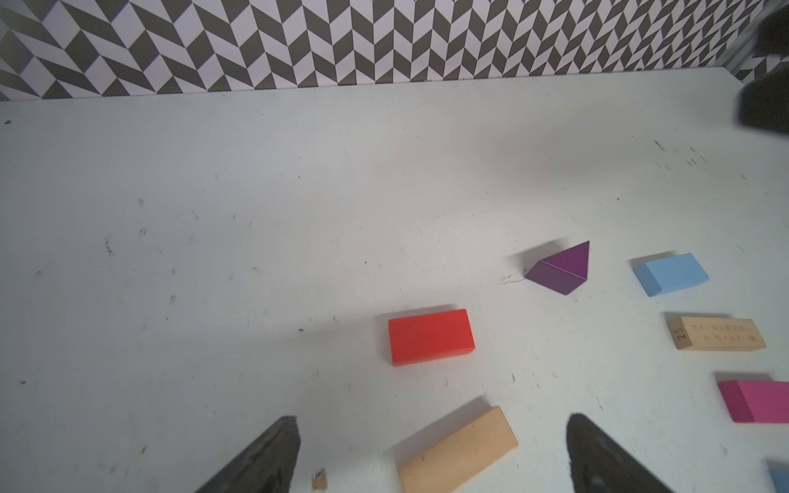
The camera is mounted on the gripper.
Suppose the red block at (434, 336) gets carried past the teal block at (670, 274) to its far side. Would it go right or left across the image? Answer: Right
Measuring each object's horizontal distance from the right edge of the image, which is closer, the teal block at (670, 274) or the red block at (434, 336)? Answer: The teal block
